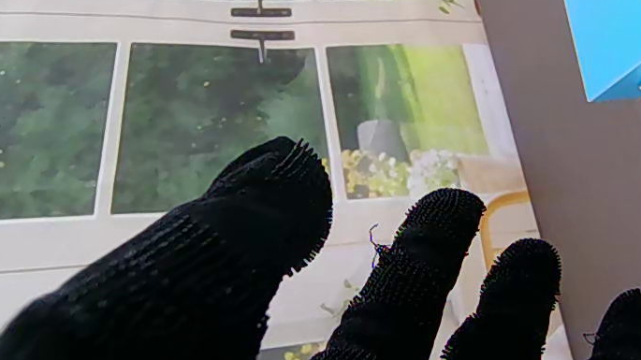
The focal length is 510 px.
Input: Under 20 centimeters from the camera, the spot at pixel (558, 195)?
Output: no
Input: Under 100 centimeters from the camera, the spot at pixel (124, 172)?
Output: yes
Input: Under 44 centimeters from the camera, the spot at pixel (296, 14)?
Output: no
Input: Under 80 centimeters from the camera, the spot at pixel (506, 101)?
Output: yes
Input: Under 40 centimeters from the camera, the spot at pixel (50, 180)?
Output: no
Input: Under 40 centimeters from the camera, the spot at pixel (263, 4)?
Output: no
